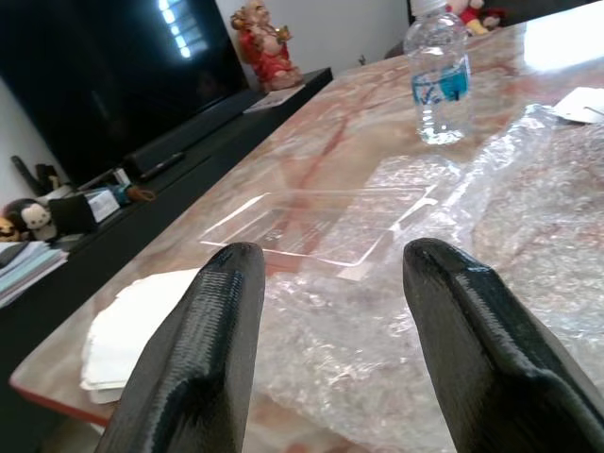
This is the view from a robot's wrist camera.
point (x=536, y=183) observed depth (cm): 27
point (x=59, y=385)/point (x=243, y=215) farther from lens: point (x=243, y=215)
shallower of point (x=419, y=78) and point (x=190, y=224): point (x=419, y=78)
point (x=366, y=411) distance from lens (cm): 17
straight-line distance point (x=419, y=78) to point (x=536, y=183) (cm): 15
point (x=354, y=131) z distance from camera (cm): 51
